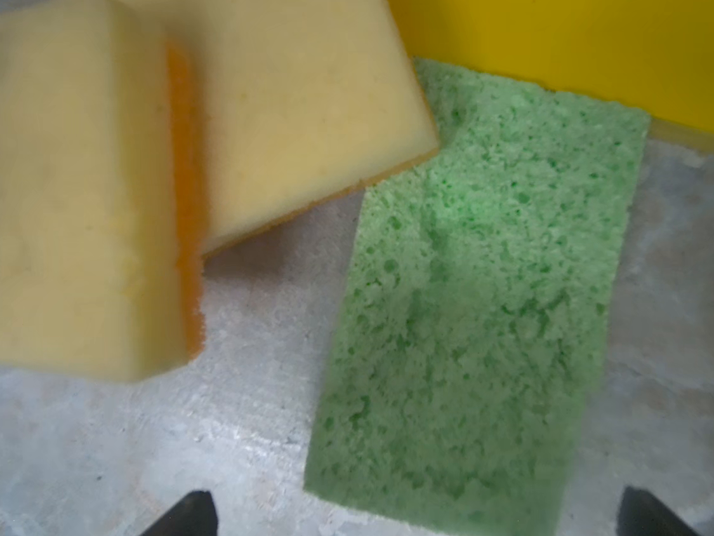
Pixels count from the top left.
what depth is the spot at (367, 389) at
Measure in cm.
11.5cm
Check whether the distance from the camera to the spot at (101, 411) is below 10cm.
no
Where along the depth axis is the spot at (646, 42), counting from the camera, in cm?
10.7cm
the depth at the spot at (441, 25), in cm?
11.8cm
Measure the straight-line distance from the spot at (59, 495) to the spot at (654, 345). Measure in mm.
196mm
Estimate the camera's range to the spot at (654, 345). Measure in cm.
11.8cm
